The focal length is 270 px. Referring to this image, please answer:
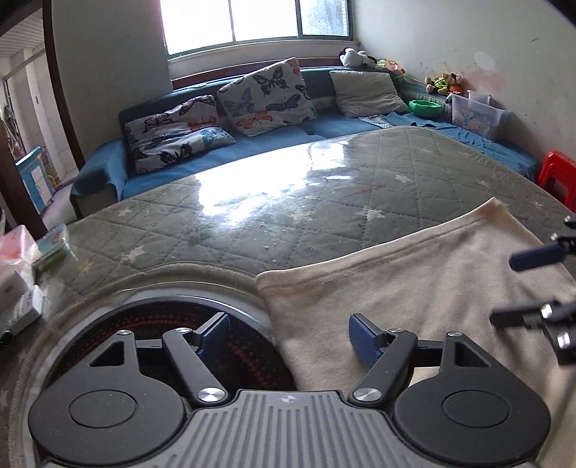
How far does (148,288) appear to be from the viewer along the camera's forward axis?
218 millimetres

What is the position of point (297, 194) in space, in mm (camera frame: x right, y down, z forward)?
(8, -70, 307)

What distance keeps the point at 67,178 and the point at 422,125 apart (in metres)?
4.274

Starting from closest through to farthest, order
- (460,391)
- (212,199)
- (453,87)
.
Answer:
(460,391)
(212,199)
(453,87)

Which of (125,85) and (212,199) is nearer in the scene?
(212,199)

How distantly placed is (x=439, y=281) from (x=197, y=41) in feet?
9.139

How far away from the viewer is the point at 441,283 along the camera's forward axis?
184 millimetres

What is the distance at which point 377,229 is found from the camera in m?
0.247

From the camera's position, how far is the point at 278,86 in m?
1.567

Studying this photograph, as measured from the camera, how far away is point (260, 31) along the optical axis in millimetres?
1995

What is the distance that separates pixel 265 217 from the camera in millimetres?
277

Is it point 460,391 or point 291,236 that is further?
point 291,236

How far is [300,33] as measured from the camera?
2.129 metres

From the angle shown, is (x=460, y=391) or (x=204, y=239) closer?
(x=460, y=391)

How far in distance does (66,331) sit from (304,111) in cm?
186.6

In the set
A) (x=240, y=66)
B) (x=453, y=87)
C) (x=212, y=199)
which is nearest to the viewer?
(x=212, y=199)

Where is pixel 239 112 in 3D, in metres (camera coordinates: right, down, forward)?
(-0.332, -0.925, 1.565)

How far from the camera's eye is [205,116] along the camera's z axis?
4.872ft

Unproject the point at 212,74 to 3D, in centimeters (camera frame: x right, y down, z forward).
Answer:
(-63.4, -147.2, 177.9)

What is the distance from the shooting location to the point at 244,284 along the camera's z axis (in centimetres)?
21.3

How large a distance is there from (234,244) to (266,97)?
1679 mm

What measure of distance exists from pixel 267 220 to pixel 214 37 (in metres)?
2.674

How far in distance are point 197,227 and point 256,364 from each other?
17.1cm
